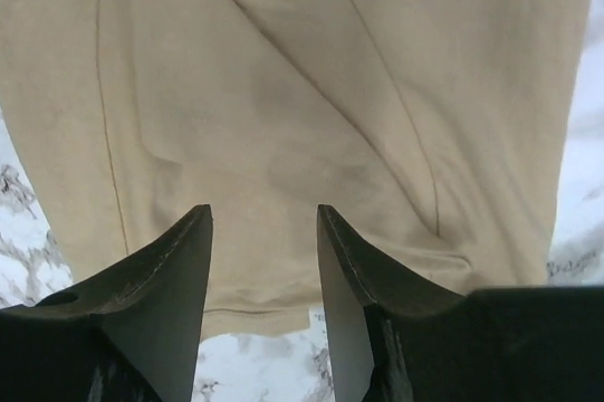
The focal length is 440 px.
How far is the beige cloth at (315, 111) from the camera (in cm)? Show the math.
Physical size ≈ 25.8 cm
Edges: (3, 111), (567, 111)
Apparent size = 567 - 3 = 564 px
Depth = focal length · physical size / apparent size = 440 · 25.8 / 564 = 20.1 cm
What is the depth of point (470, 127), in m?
0.196
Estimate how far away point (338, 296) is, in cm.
10.0
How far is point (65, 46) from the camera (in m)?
0.188
